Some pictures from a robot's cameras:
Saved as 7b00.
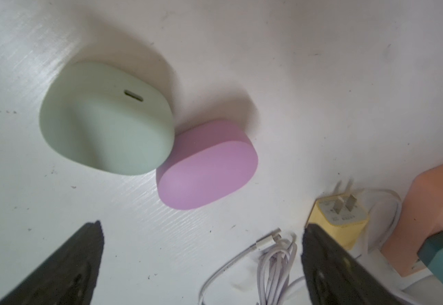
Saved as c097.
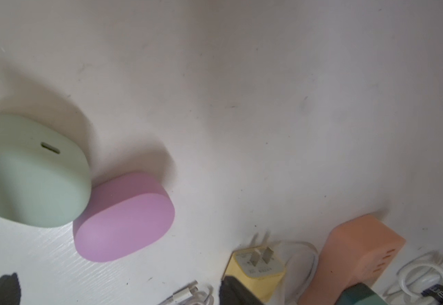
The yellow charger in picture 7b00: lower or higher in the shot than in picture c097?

Higher.

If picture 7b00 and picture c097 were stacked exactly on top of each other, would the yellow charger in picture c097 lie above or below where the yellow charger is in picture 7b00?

Below.

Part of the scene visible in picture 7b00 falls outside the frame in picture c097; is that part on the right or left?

Left.

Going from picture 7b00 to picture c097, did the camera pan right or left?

Right.

